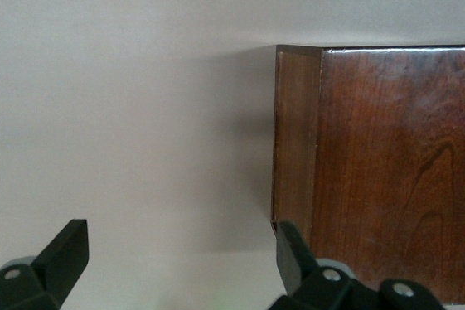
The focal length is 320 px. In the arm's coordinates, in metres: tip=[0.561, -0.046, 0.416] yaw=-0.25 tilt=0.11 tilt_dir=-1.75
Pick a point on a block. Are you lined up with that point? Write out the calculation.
Block: pixel (370, 145)
Where the gripper would land: (194, 105)
Offset right in the image ≈ 0.208 m
Offset up in the image ≈ -0.018 m
Image right, in the arm's axes = (cos(yaw), sin(yaw)) = (cos(-0.25), sin(-0.25)) = (0.969, -0.247)
Image up, in the arm's axes = (-sin(yaw), cos(yaw)) = (0.247, 0.969)
Move = offset right × image right + offset up × image up = 0.208 × (0.969, -0.247) + (-0.018) × (0.247, 0.969) = (0.197, -0.069) m
Goal = tip + move = (0.561, -0.046) + (0.197, -0.069) = (0.758, -0.115) m
Distance to move = √(0.197² + (-0.069)²) = 0.209 m
Lined up (within 0.02 m)? 0.209 ≥ 0.02, so no
